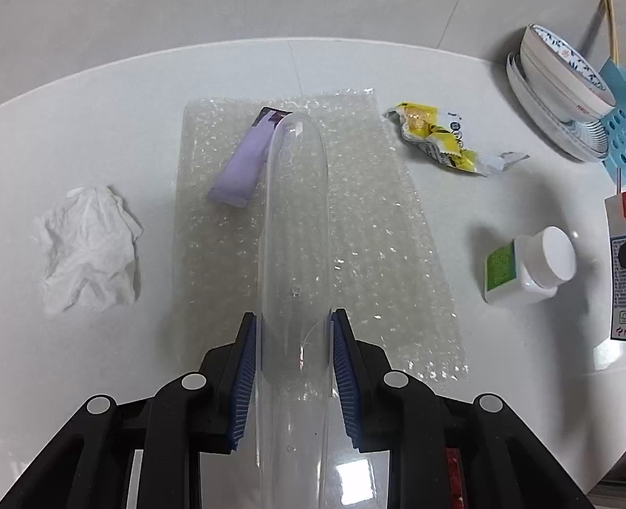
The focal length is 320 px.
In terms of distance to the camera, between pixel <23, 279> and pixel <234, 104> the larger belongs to pixel <234, 104>.
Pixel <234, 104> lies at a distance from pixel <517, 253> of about twenty-four centimetres.
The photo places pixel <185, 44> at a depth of twenty-seven centimetres.
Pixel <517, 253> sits eighteen centimetres from the camera.
